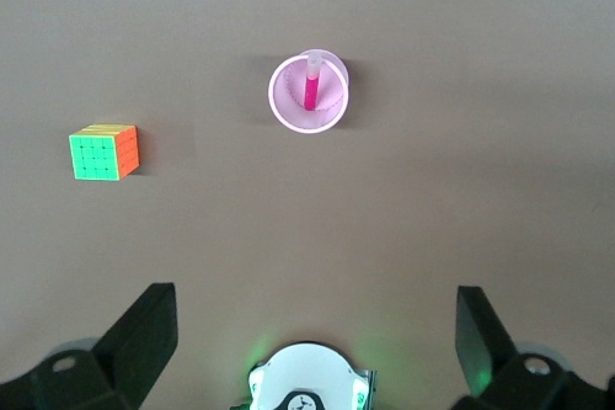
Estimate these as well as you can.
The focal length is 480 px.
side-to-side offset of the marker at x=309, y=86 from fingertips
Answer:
3.6 centimeters left
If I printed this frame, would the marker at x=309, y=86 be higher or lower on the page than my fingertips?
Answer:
Higher
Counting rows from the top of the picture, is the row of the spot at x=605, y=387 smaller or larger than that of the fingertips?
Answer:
Larger
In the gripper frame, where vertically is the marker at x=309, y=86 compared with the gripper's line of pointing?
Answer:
8.3 centimeters up
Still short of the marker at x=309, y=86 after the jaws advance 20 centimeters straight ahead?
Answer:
Yes
